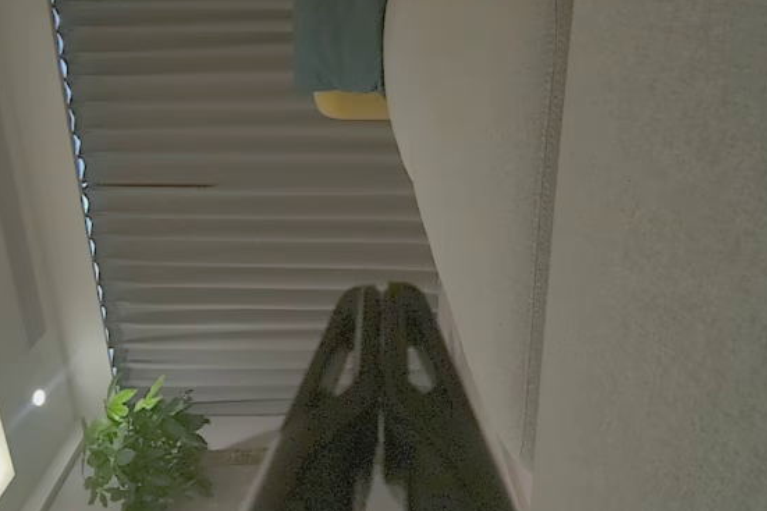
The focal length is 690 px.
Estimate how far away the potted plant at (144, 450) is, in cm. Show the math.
Real size ~ 70.7 cm
Endpoints: (89, 495), (195, 411)
Size in pixels = sqrt((195 - 89)**2 + (495 - 411)**2) = 135 px
Depth = focal length * real size / size in pixels = 690 * 70.7 / 135 = 361.4 cm
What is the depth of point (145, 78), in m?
3.762
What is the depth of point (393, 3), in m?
2.382
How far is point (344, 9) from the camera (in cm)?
269.9
